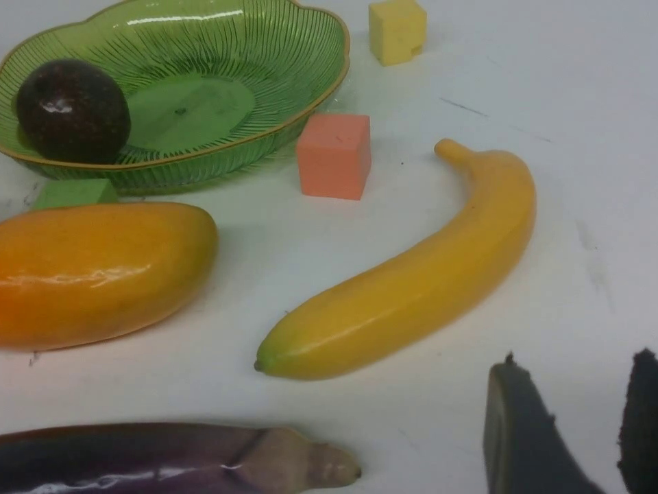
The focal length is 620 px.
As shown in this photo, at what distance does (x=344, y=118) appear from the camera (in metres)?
0.355

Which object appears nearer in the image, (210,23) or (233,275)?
(233,275)

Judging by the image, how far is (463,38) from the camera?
1.634 ft

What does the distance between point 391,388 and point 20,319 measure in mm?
157

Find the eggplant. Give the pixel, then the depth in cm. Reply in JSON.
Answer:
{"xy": [109, 460], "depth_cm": 20.9}

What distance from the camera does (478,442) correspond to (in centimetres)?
23.7

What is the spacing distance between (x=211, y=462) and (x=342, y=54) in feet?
0.933

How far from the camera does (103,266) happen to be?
262mm

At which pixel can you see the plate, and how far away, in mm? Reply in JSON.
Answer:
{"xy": [294, 68], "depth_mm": 457}

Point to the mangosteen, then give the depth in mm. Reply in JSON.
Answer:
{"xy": [72, 110], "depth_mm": 359}

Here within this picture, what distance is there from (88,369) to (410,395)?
0.145 m

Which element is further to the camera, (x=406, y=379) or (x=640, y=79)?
(x=640, y=79)

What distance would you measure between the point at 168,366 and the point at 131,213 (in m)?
0.071

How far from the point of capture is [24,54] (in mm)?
434

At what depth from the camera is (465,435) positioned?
0.788ft

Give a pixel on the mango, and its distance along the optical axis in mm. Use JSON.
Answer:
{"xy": [75, 274], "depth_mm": 259}

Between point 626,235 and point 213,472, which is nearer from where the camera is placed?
point 213,472

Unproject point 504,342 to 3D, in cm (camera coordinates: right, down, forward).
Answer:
(7.7, 4.2, 27.2)

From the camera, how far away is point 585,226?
1.061 ft

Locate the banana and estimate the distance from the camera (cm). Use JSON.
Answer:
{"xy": [417, 288], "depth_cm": 26.2}

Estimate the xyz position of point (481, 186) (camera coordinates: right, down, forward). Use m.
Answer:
(0.076, -0.030, 0.308)

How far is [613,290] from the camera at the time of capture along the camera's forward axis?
289 millimetres
